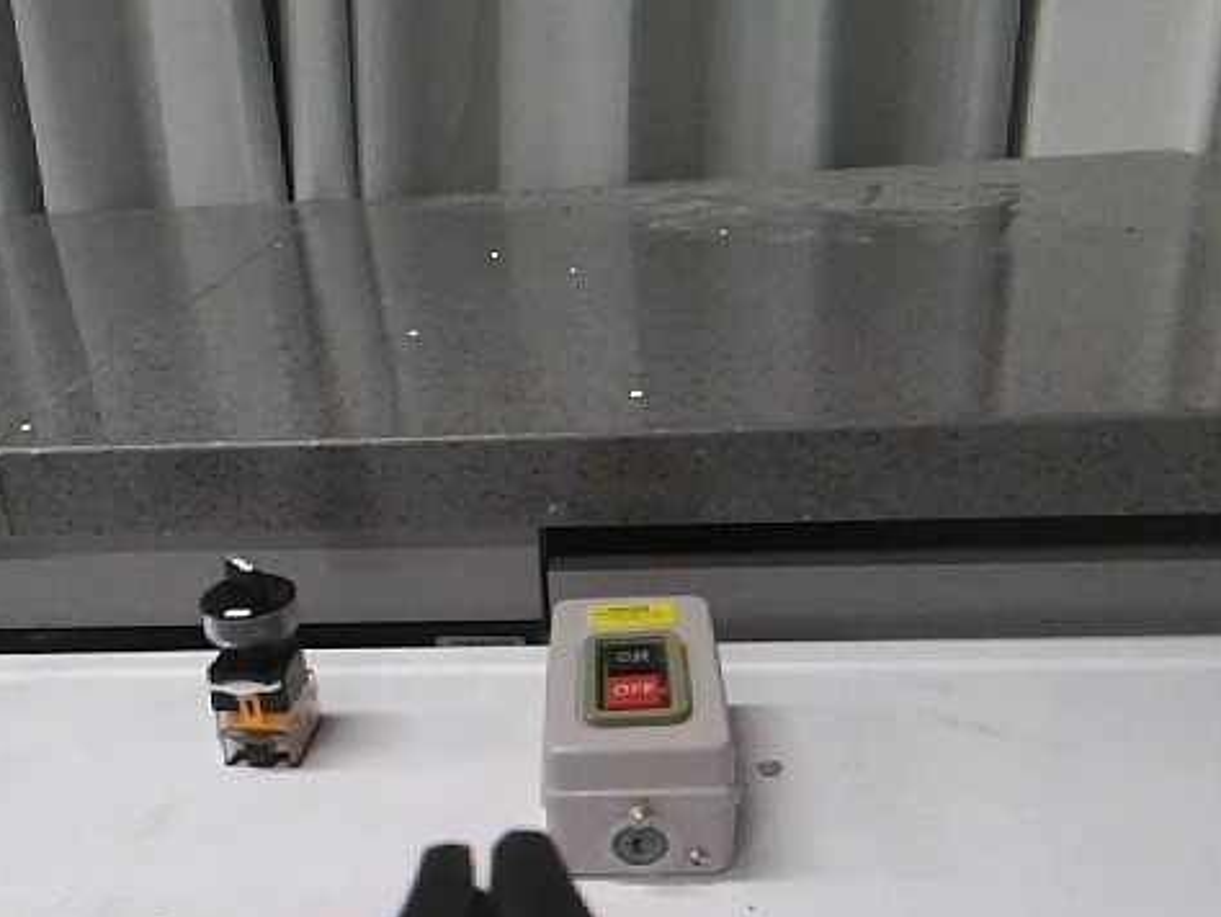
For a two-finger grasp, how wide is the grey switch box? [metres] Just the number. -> 0.055
